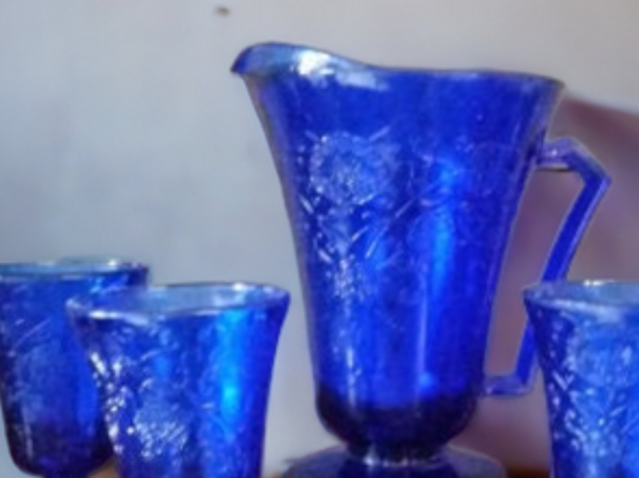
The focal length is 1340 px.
How much does the pitcher rim located at [366, 64] measure along its longest side?
A) 35 mm B) 56 mm C) 139 mm D) 88 mm
Answer: C)
What's the range from the camera to the pitcher handle?
A) 1275 mm B) 629 mm C) 310 mm
Answer: B)
